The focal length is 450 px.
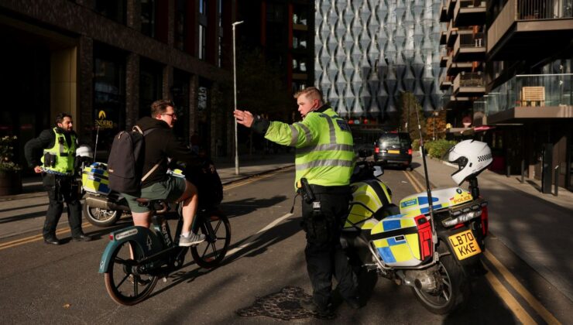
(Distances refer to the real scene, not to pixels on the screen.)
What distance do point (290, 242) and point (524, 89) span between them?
13.4m

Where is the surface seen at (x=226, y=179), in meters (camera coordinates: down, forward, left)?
(0.68, 17.66, 2.36)

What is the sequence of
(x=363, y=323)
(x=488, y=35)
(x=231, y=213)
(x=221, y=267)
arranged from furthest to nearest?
(x=488, y=35)
(x=231, y=213)
(x=221, y=267)
(x=363, y=323)

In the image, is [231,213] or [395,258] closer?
[395,258]

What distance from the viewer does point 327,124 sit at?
3914 millimetres

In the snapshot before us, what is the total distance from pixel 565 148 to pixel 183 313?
16528 millimetres

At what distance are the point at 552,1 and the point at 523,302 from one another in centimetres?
1646

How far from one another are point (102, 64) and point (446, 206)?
21.1 m

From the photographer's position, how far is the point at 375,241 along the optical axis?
13.5ft

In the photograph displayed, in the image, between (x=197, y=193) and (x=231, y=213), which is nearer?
(x=197, y=193)

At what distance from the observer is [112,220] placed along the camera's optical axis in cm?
809

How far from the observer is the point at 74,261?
568cm

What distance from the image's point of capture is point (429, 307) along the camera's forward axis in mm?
3977

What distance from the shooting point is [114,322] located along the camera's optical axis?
3730 mm

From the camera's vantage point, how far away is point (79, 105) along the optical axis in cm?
1922

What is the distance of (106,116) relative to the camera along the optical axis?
21781 millimetres

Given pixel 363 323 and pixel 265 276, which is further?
pixel 265 276

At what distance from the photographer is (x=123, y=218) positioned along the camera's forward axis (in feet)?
28.9

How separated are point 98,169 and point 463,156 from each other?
613 centimetres

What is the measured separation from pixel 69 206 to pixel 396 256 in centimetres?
510

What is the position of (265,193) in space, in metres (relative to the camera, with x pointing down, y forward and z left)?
(0.92, 13.20, 0.63)

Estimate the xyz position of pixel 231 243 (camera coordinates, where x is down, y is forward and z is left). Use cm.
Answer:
(121, 671, 83)

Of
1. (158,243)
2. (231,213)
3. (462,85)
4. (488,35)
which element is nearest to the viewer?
(158,243)
